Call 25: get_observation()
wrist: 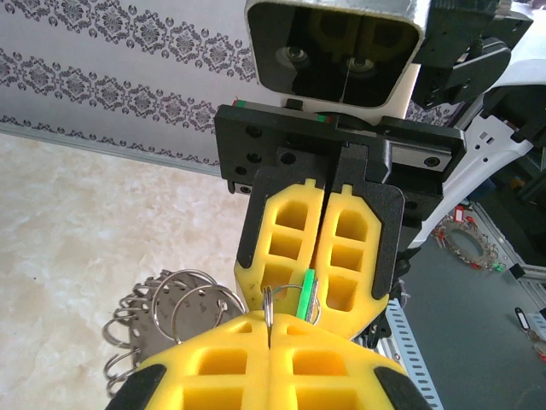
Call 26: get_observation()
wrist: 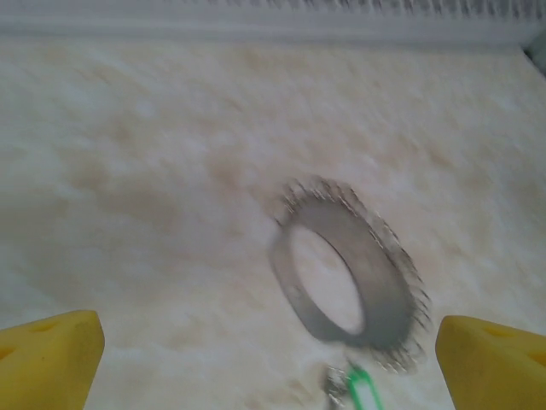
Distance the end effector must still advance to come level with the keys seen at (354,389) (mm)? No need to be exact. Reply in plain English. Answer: Close to 114 millimeters.
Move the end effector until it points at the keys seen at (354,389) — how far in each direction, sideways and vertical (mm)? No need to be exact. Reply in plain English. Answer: Move the gripper 71 millimeters to the right and 184 millimeters down.
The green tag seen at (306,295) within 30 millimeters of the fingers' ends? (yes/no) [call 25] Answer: yes
